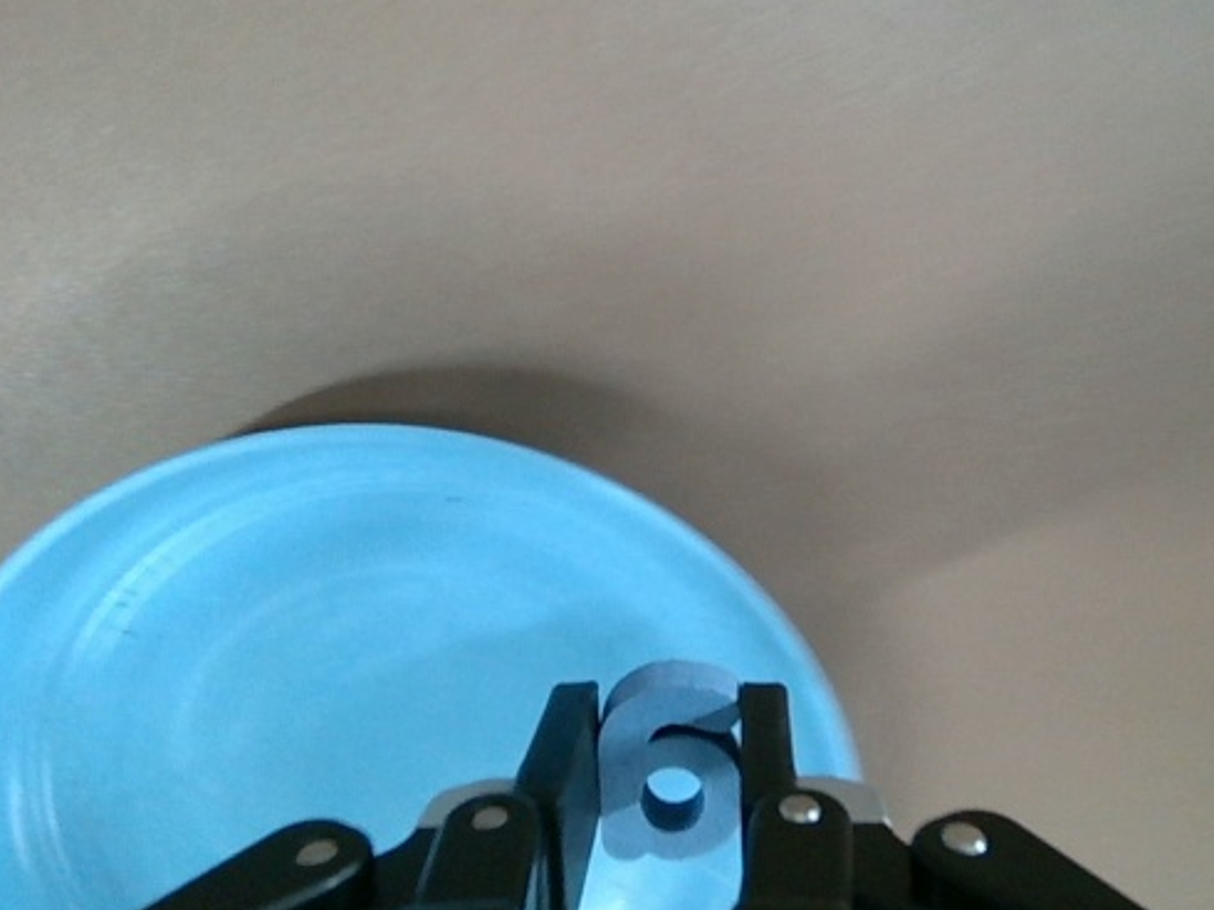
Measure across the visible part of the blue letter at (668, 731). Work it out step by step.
Actual size ≈ 3.0 cm
Endpoints: (668, 661), (668, 856)
Size in pixels = 856 − 661 = 195 px
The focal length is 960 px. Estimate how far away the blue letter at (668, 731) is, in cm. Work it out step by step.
Depth = focal length × actual size / size in pixels = 960 × 3.0 / 195 = 14.8 cm
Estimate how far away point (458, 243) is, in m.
0.20
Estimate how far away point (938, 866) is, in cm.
10.4
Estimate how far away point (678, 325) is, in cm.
20.3
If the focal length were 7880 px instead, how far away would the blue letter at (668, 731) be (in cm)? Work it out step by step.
Depth = focal length × actual size / size in pixels = 7880 × 3.0 / 195 = 121.2 cm
